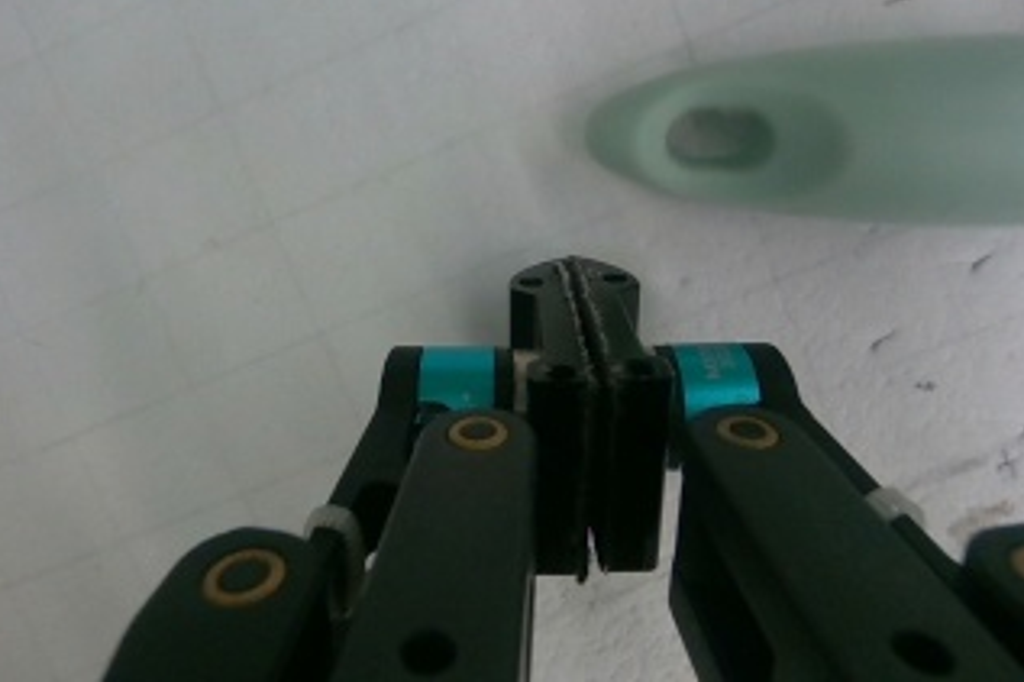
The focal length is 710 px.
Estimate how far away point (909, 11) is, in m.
0.103
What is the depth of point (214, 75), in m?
0.109
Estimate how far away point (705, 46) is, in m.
0.105
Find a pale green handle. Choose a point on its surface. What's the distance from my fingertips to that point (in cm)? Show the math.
Where the fingertips would meet: at (548, 334), depth ≈ 11.2 cm
Pale green handle: at (967, 127), depth ≈ 10.4 cm
Forward = object depth - fingertip depth = 10.4 - 11.2 = -0.8 cm
Right of the fingertips ≈ 6.2 cm
Down from the fingertips ≈ -3.1 cm
Total distance = √(forward² + right² + down²) = √((-0.8)² + 6.2² + (-3.1)²) = 7.0 cm
